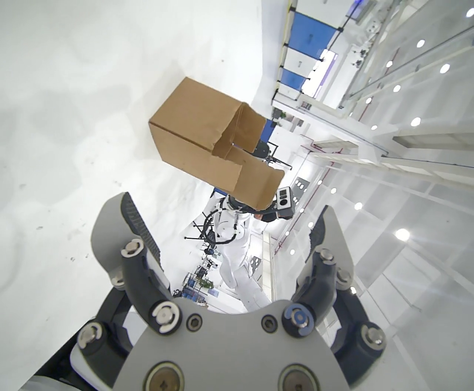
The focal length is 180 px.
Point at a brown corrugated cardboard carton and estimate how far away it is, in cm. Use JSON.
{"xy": [200, 128], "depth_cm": 19.9}
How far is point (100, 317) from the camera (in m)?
0.074
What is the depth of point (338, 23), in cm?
285.5
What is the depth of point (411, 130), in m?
4.395
